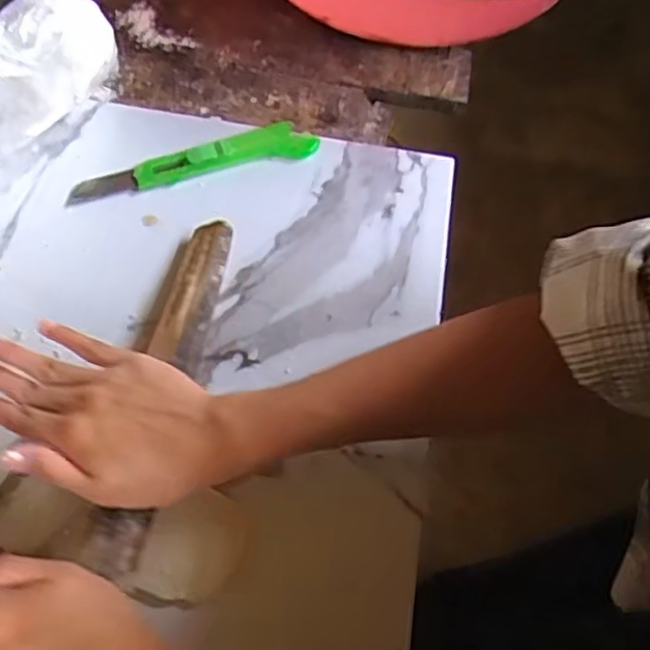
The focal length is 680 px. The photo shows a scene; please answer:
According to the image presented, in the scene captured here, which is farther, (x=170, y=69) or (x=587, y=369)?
(x=170, y=69)

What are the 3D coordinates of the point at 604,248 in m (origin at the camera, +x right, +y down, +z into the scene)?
(0.135, -0.038, 0.342)

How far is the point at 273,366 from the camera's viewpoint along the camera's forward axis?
1.501ft

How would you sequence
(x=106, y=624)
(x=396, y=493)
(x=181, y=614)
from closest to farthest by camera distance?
(x=106, y=624), (x=181, y=614), (x=396, y=493)

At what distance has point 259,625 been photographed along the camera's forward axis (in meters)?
0.395

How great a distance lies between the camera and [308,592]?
40.4 cm

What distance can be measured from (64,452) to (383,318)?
8.92 inches

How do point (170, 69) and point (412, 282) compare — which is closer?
point (412, 282)

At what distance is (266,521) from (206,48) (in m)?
0.409

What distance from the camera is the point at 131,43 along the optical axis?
58.7cm

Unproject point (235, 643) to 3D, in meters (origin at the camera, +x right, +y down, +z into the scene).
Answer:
(-0.051, 0.176, 0.390)

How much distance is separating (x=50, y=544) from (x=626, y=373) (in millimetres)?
326

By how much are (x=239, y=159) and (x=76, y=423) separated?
24.8cm

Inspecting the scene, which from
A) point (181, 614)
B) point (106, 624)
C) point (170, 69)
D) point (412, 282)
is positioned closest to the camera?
point (106, 624)

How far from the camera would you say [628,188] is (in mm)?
1483

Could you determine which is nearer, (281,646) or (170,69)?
(281,646)

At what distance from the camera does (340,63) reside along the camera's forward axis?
1.930ft

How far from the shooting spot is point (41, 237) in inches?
18.92

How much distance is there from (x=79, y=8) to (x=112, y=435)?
34.2cm

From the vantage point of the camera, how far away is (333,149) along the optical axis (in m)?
0.535

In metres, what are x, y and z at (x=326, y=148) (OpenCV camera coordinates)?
(0.000, -0.140, 0.533)

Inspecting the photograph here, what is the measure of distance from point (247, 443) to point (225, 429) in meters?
0.014

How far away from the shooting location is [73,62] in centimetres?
49.2
